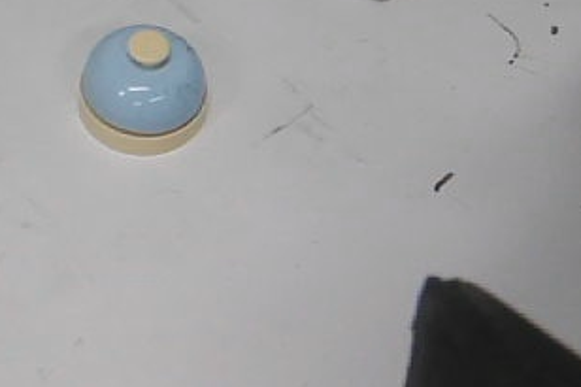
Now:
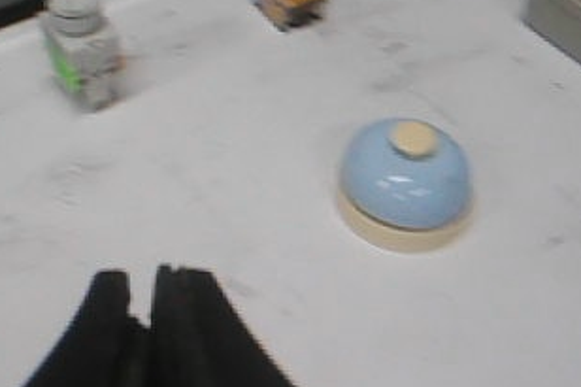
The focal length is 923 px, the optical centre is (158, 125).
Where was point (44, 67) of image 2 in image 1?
out of view
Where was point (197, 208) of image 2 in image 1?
out of view
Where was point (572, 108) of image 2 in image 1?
[305, 0]
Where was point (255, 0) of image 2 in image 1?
out of view
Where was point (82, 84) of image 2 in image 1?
out of view
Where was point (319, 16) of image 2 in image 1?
out of view
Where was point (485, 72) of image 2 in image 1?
out of view
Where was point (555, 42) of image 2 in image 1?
out of view
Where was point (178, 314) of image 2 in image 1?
on the gripper
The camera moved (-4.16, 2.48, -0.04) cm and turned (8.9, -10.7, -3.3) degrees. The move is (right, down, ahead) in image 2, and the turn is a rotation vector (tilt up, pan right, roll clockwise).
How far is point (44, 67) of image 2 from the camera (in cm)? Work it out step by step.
Match in image 1: out of view, so can't triangulate
Estimated depth: about 51.9 cm
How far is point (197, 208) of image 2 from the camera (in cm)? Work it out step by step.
Match in image 1: out of view, so can't triangulate
Estimated depth: about 44.2 cm
